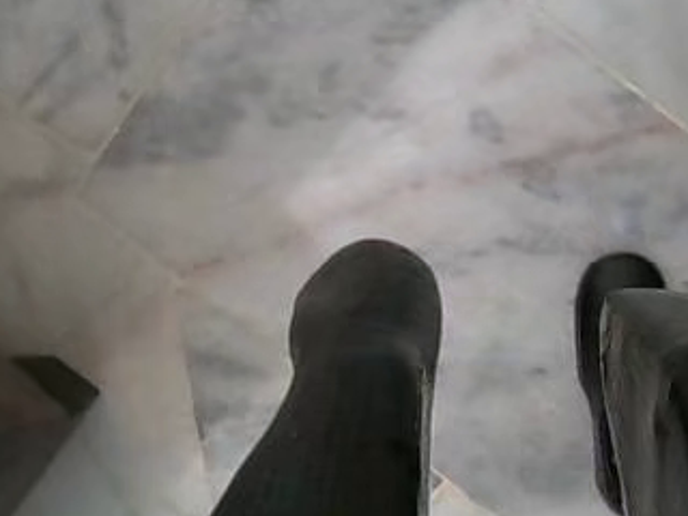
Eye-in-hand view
Q1. Tell me the distance from the viewpoint to point x=192, y=250. (Unit: inches)
A1. 26.4

Q2. Guess how far point x=76, y=52 is from the lens. (Unit: inches)
A2. 26.5

Q3. Using depth, how far is point x=76, y=52 from point x=237, y=323 in inches?
A3. 9.1

Q4. How far is point x=192, y=250 from point x=145, y=368 in inches?
A4. 3.9

